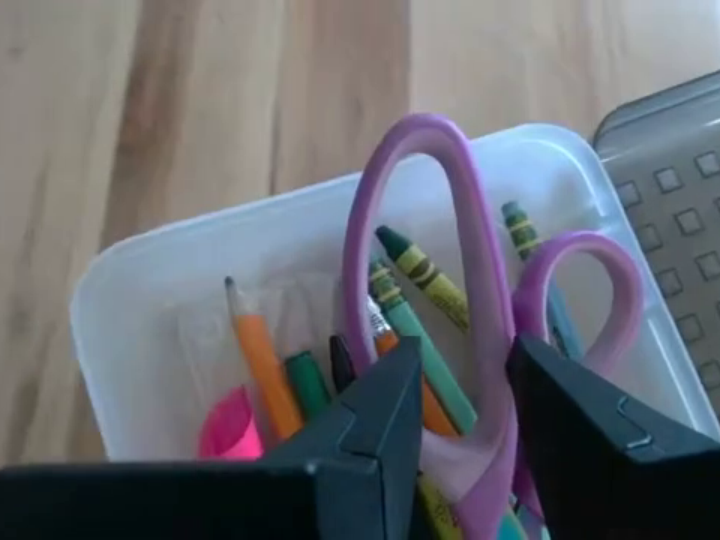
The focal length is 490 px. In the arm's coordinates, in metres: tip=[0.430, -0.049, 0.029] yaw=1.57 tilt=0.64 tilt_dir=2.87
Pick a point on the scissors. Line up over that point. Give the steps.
Scissors: pixel (474, 464)
Spot straight below the gripper: (452, 359)
Gap right in the picture: about 0.003 m
Gap up in the picture: about -0.024 m
Picture right, in the arm's axes = (cos(yaw), sin(yaw)) = (cos(1.57), sin(1.57)) = (0.001, 1.000)
Picture up, in the arm's axes = (-sin(yaw), cos(yaw)) = (-1.000, 0.001)
Move = gap right * picture right + gap up * picture up = 0.003 * (0.001, 1.000) + (-0.024) * (-1.000, 0.001) = (0.024, 0.003) m
New position = tip + move = (0.430, -0.049) + (0.024, 0.003) = (0.454, -0.046) m
Distance to move = sqrt(0.024^2 + 0.003^2) = 0.024 m
Lined up before moving (within 0.02 m)? 0.024 >= 0.02, so no
